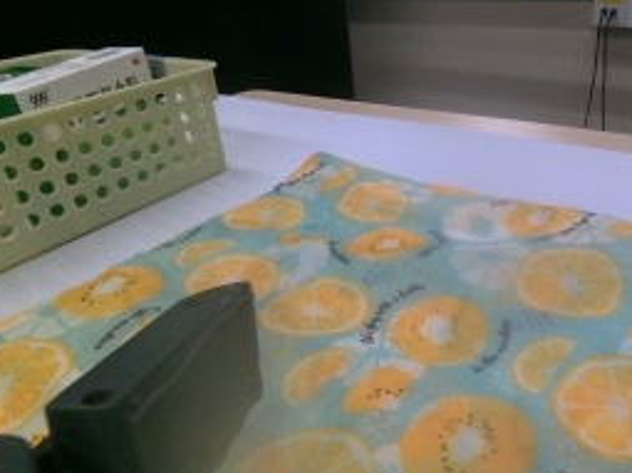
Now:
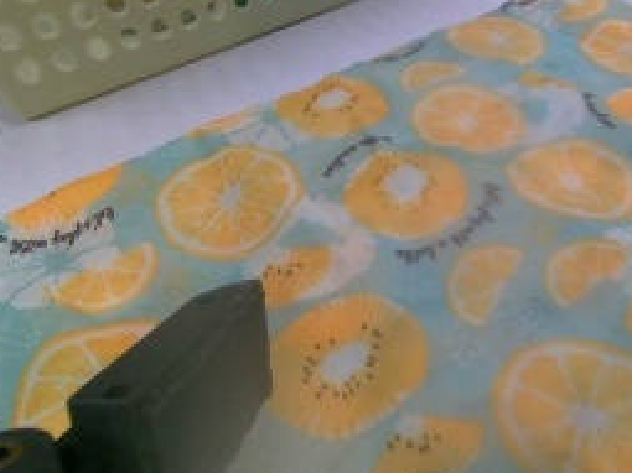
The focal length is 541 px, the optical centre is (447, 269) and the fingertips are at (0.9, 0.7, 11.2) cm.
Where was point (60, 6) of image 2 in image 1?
out of view
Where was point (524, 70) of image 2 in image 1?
[284, 233]
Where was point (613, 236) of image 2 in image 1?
[339, 344]
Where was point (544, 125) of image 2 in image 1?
[296, 272]
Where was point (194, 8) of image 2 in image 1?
out of view
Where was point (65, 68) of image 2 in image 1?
out of view
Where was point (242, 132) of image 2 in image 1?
[18, 328]
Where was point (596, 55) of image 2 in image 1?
[346, 212]
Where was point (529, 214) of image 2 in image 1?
[273, 342]
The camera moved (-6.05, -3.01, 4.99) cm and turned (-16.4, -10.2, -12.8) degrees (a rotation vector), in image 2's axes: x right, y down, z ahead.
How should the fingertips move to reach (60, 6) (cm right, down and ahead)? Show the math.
Same point in image 1: out of view, so can't triangulate
Estimated depth ≈ 22.6 cm
Right of the camera ≈ -16.4 cm
Down from the camera ≈ -11.1 cm
From the fingertips = (right, down, depth) − fingertips = (-16.4, -11.1, 22.6) − (0.9, 0.7, 11.2) = (-17.3, -11.8, 11.4) cm
Between the fingers? no
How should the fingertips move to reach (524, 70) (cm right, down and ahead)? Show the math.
Same point in image 1: (284, 233)
Lens distortion: small
Without the rotation = (284, 233) rotated by (16.4, 10.2, 12.8) degrees = (407, 48)
Disparity in x = 407 − 524 = -117 px
Pixels from centre = 407 − 447 = -40 px
Depth = (focal length × move right − pixels from centre × move ahead) ÷ disparity = (541 × (-6.05) − (-40) × 4.99) ÷ (-117) = (-3273.05 − (-199.6)) ÷ (-117) = -3073.45 ÷ (-117) = 26.3 cm
Right of the camera = (x − centre x) × depth ÷ focal length = (524 − 447) × 26.3 ÷ 541 = 3.7 cm
Down from the camera = (y − centre y) × depth ÷ focal length = (70 − 269) × 26.3 ÷ 541 = -9.7 cm
From the fingertips = (right, down, depth) − fingertips = (3.7, -9.7, 26.3) − (0.9, 0.7, 11.2) = (2.8, -10.4, 15.1) cm
Between the fingers? no
